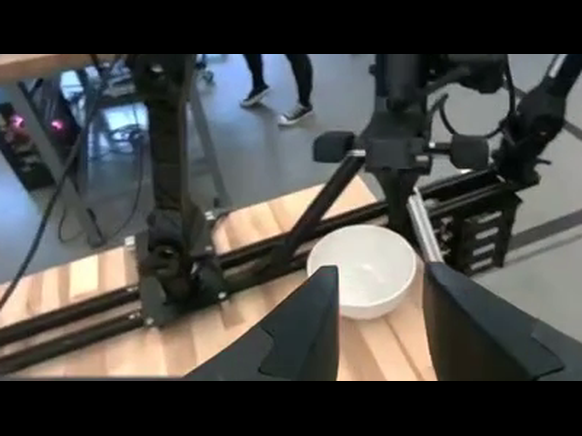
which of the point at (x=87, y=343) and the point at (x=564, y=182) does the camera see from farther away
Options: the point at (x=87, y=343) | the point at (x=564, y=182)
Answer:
the point at (x=564, y=182)
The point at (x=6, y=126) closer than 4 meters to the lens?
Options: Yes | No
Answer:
Yes
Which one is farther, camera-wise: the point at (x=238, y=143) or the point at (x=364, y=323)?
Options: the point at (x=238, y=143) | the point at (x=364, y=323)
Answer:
the point at (x=238, y=143)
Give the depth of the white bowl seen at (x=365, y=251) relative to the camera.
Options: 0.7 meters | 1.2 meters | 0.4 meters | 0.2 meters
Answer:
0.7 meters
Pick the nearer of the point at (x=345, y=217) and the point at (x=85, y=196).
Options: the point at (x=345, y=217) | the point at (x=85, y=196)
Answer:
the point at (x=345, y=217)
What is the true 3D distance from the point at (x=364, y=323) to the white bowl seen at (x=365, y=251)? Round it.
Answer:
0.1 meters.
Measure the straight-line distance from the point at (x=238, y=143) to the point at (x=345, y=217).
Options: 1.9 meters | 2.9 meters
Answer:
1.9 meters
